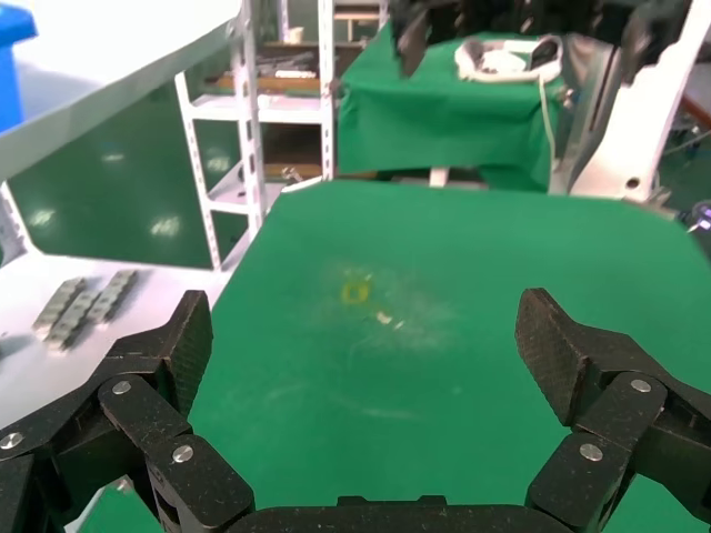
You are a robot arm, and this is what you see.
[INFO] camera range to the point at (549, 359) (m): 0.14
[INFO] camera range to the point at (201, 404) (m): 0.44
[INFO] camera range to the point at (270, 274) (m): 0.59
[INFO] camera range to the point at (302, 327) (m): 0.52
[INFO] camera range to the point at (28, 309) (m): 0.68
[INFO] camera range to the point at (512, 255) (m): 0.63
